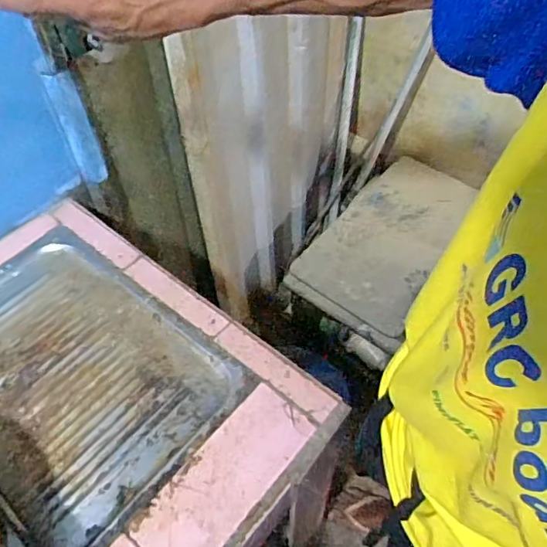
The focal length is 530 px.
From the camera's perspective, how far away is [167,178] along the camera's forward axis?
3.707ft

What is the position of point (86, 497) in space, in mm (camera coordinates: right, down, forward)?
(-230, 274, 644)

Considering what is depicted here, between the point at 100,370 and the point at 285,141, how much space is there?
819 mm

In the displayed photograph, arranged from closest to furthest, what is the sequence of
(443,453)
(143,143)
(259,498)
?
(443,453), (259,498), (143,143)

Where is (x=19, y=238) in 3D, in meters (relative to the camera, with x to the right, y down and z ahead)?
(-0.434, -0.060, 0.898)

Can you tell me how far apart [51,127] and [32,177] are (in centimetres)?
9.2

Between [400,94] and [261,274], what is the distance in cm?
61.7

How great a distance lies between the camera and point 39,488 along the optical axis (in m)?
0.65

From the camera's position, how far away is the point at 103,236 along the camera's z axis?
0.89 meters

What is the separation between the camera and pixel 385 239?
4.572ft

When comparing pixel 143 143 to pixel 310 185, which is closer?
pixel 143 143

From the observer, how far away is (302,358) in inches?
58.06

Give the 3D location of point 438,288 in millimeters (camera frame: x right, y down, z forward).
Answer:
(149, 14, 475)

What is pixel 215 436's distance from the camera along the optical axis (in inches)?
26.78

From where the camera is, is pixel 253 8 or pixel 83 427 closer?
pixel 253 8

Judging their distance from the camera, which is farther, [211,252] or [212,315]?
[211,252]

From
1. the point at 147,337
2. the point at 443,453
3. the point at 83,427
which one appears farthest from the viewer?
the point at 147,337

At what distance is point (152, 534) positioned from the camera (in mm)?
614

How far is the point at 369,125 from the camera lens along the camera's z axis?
5.379 ft

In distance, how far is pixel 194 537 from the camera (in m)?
0.61

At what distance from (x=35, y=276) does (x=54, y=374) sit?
185mm

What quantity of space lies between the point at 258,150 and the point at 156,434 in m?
0.81

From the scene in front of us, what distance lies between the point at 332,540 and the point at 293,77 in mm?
1136
